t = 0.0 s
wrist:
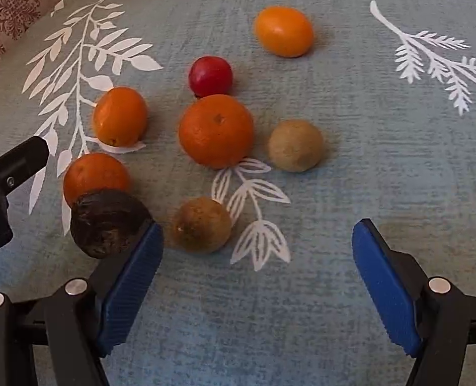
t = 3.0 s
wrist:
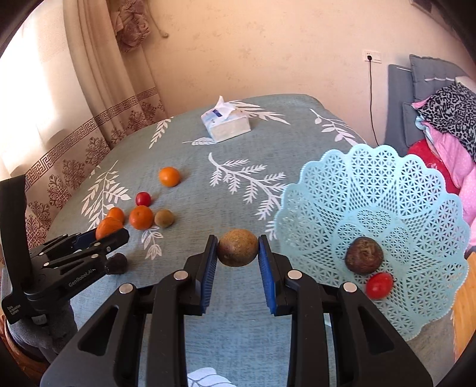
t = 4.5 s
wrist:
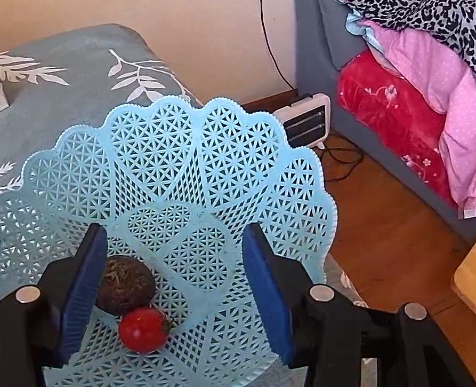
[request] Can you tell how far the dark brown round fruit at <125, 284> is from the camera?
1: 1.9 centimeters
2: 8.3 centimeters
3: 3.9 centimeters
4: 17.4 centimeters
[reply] 4
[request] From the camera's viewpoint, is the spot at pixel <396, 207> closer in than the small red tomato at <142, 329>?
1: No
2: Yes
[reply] 1
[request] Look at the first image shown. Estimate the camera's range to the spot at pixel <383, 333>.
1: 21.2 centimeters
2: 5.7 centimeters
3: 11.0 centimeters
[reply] 3
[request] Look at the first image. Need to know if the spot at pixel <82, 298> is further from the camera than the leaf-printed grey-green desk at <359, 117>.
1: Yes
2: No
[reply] 2
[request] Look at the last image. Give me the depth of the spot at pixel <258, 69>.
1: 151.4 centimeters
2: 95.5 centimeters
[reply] 1
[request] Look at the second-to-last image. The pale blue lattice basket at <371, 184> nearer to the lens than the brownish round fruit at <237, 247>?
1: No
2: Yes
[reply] 1
